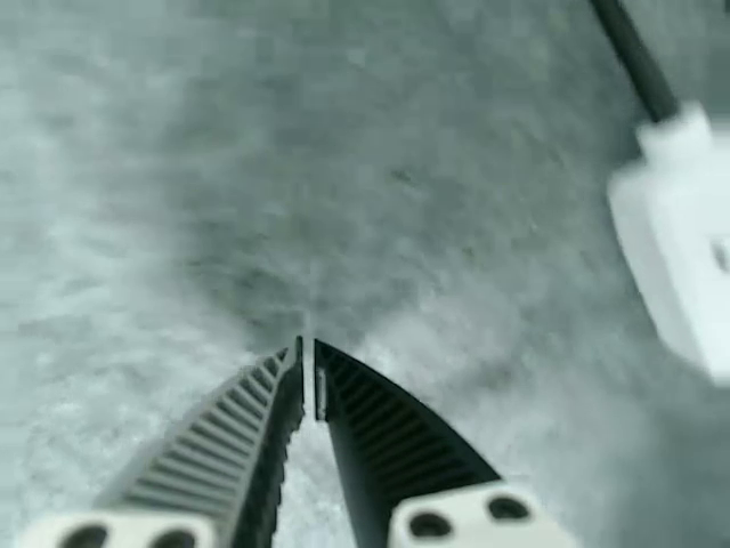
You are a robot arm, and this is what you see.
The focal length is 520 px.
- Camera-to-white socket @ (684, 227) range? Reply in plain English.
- About 9.2 centimetres from the camera.
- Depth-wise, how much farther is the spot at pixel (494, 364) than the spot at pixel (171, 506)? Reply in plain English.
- Estimated 4.6 centimetres.
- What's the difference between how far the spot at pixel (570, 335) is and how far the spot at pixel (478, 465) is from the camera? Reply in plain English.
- 3.6 centimetres more distance.
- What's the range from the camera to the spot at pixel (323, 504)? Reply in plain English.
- It's roughly 13.5 centimetres from the lens.
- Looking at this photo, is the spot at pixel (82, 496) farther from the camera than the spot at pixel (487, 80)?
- Yes
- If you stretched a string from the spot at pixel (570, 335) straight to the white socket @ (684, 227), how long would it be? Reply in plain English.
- ~3.6 centimetres
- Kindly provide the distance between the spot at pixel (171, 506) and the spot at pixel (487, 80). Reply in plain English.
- Roughly 8.8 centimetres.
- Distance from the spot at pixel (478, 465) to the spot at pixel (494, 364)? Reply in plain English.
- Roughly 4.0 centimetres.
